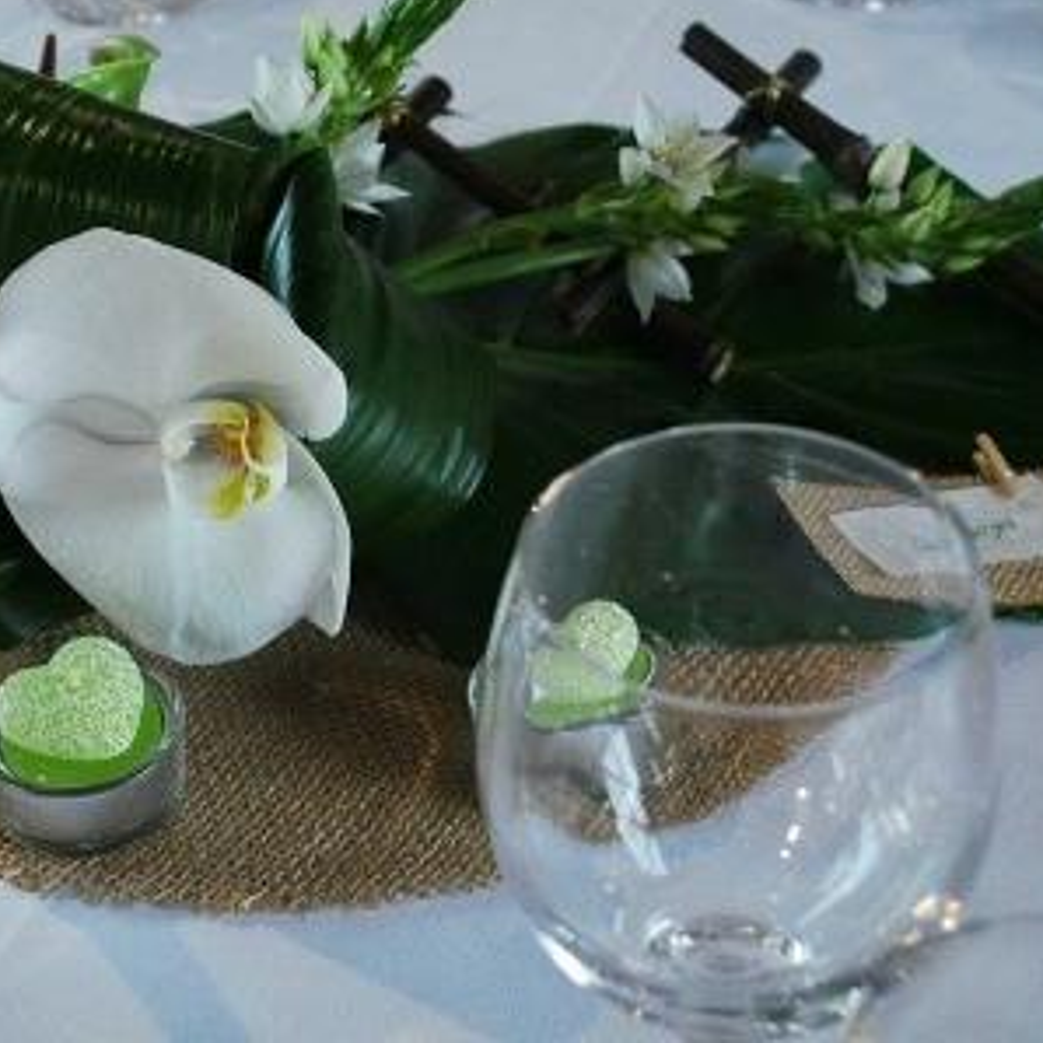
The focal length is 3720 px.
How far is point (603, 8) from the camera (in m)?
1.059
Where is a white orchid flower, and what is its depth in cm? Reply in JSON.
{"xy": [159, 442], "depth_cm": 72.0}
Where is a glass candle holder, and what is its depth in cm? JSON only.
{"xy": [89, 803], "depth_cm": 72.9}
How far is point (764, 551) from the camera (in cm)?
68.9
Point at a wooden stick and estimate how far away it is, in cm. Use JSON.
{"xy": [852, 173], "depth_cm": 90.5}
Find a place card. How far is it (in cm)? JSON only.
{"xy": [999, 526], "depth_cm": 80.1}
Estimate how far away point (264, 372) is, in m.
0.713
